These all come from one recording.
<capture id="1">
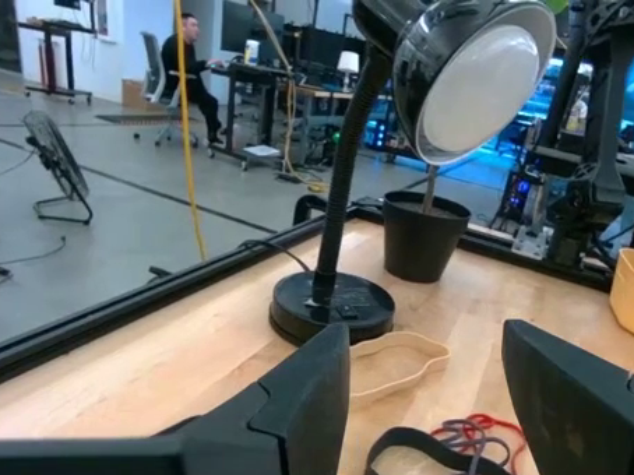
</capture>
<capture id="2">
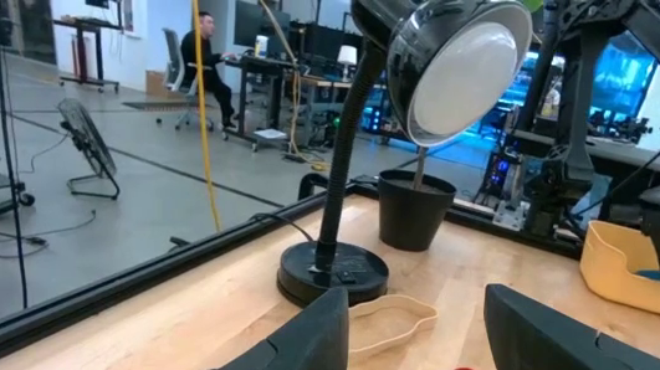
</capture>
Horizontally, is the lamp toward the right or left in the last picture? right
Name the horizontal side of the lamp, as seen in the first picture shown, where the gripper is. left
